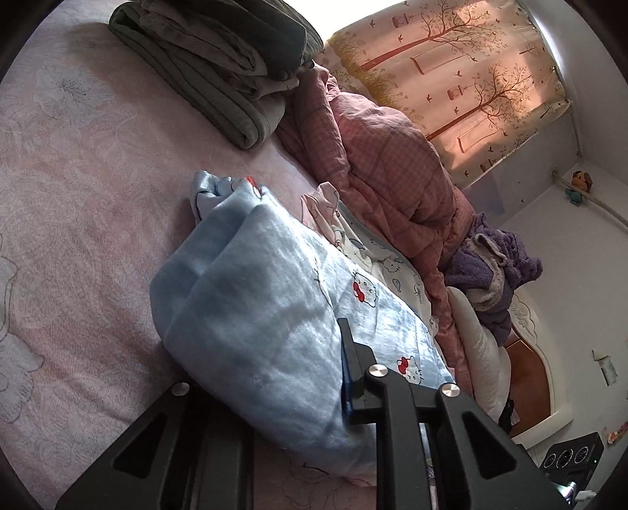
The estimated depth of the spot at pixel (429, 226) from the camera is 0.583m.
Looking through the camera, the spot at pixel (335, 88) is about 0.520m away.
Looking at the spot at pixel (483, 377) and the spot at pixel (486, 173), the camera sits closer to the spot at pixel (483, 377).
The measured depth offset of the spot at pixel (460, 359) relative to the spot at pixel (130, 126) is 0.420m.
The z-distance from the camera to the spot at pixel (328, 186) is 0.275m.
